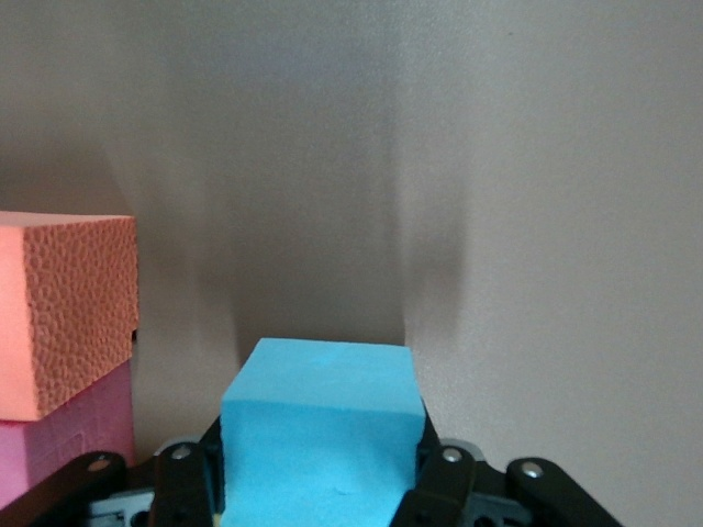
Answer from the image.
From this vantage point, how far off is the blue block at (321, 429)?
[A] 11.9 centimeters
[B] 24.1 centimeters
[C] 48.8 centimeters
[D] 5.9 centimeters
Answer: A
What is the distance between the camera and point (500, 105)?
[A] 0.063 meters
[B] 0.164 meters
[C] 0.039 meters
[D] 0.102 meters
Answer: B
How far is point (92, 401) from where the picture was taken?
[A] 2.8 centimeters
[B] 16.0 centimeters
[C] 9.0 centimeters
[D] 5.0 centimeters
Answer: B
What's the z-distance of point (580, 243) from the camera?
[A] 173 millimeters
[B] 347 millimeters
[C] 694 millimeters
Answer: A
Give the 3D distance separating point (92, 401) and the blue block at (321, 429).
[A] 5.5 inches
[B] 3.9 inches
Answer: B
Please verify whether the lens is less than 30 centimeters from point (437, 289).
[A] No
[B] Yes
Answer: B
